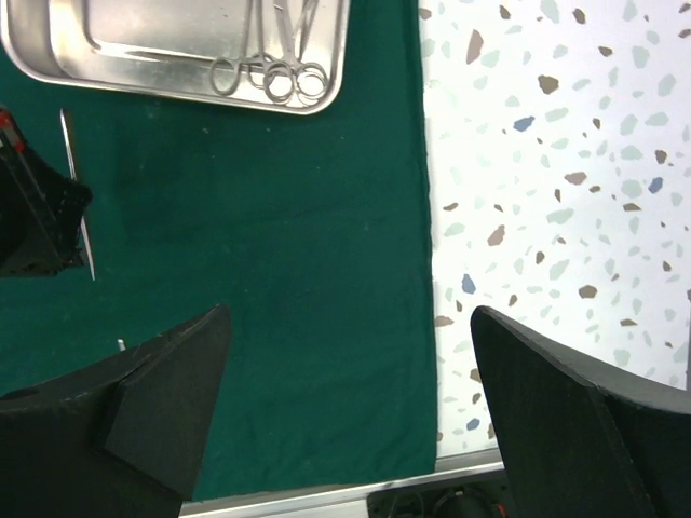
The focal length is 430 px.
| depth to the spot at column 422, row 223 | 391 millimeters |
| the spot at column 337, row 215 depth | 383 millimeters |
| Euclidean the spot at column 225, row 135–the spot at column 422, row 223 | 190 millimeters |
